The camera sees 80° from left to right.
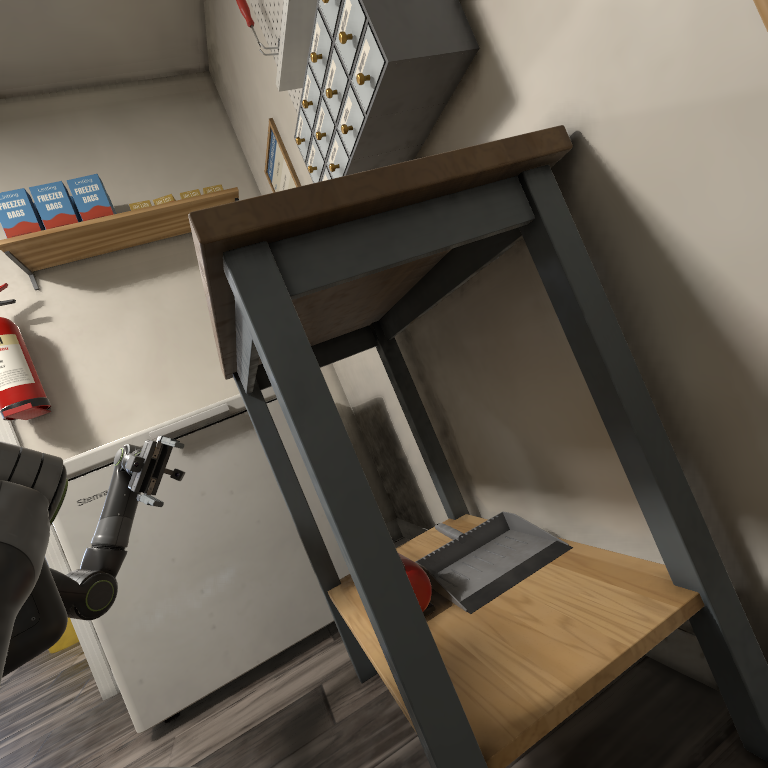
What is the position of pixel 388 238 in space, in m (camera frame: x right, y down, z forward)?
(0.005, -0.176, 0.557)

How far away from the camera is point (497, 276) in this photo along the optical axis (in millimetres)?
881

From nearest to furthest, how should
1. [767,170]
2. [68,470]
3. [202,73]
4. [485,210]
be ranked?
[767,170] < [485,210] < [68,470] < [202,73]

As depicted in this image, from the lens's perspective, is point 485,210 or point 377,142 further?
point 377,142

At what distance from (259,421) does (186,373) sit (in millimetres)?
1010

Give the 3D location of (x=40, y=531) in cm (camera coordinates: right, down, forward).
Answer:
(-32.0, 13.7, 42.8)

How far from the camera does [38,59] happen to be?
6.156 feet

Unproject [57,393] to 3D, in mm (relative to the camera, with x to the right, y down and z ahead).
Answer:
(-1331, 39, 1874)

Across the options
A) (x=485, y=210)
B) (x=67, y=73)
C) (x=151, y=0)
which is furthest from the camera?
(x=67, y=73)

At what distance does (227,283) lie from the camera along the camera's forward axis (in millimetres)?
580

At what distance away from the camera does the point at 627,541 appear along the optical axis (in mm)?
830

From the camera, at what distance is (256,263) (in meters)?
0.49

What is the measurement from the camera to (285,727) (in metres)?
1.13

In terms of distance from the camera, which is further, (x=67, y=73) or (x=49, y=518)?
(x=67, y=73)

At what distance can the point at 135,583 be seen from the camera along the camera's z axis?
4.438ft

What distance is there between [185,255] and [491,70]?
5.786 feet

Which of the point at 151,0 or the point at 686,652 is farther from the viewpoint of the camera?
the point at 151,0

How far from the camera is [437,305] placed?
1.12 m

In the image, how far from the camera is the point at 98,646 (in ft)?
5.82

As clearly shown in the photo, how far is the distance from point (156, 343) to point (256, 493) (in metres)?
0.95

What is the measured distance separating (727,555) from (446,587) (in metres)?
0.48

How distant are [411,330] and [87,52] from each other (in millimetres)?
1919

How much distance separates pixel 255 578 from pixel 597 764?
1042 mm
